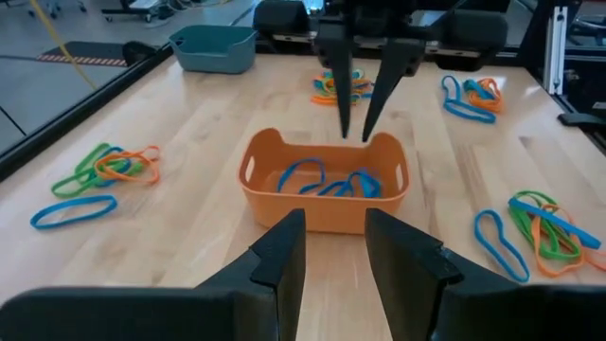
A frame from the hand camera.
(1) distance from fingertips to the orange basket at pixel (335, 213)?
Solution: My estimate: 15.8 centimeters.
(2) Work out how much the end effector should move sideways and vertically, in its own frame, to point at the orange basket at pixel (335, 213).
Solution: It's 1.5 centimeters to the right and 6.8 centimeters down in the gripper's frame.
